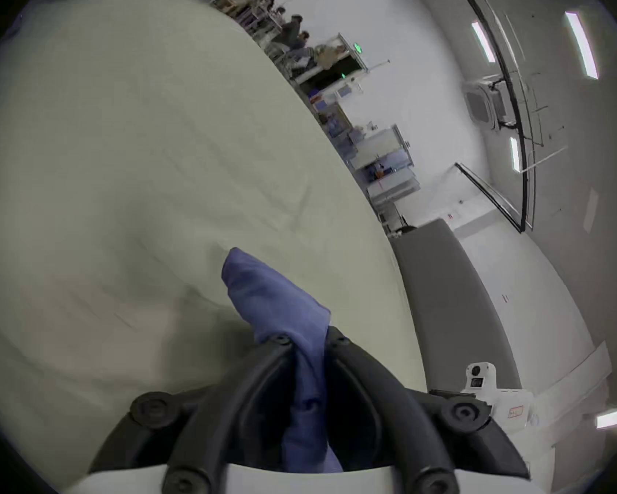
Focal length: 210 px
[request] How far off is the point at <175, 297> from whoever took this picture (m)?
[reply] 0.134
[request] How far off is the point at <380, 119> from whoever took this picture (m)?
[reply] 5.894
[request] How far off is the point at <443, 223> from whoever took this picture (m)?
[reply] 1.424
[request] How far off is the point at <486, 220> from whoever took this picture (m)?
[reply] 6.445
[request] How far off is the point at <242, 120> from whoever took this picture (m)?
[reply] 0.326
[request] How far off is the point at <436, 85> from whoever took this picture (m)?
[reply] 4.673
